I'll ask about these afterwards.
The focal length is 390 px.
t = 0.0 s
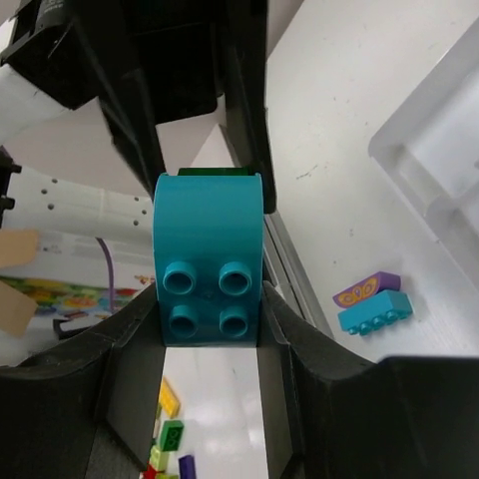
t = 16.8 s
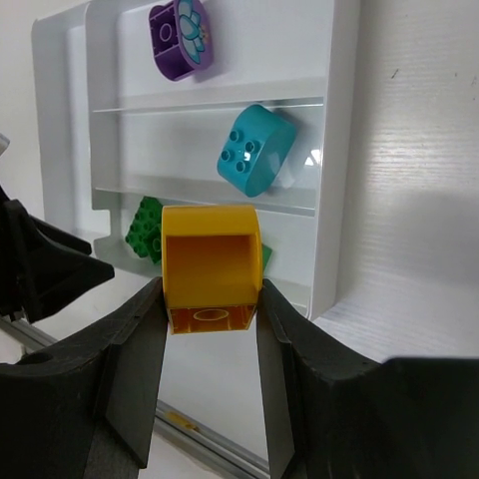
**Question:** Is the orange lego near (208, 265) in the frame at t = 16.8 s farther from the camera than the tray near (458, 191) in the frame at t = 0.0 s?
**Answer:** Nope.

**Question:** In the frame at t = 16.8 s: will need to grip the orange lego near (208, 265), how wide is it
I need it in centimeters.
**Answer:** 3.3 cm.

